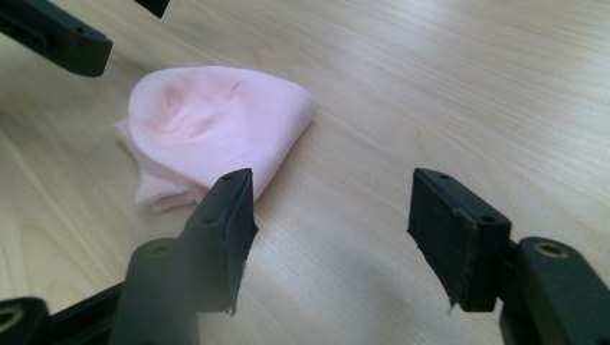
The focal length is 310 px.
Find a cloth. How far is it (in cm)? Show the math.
Location: (216, 121)
Opposite edges: (125, 145), (308, 122)
Apparent span = sqrt((308 - 125)^2 + (145 - 122)^2) = 184 px
Real span: about 10.1 cm
Depth = focal length * real span / apparent span = 310 * 10.1 / 184 = 17.0 cm
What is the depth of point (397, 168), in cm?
16.5
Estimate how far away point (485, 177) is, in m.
0.159
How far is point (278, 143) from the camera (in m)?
0.154
